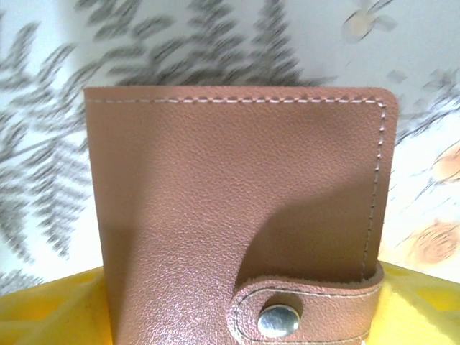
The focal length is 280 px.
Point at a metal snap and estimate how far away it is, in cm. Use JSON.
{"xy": [279, 320], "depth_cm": 7.0}
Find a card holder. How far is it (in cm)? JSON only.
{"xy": [237, 202], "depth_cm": 6.6}
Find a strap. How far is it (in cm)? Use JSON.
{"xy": [316, 297], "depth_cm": 7.0}
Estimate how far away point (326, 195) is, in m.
0.067
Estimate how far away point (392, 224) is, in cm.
11.3
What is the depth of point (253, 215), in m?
0.067
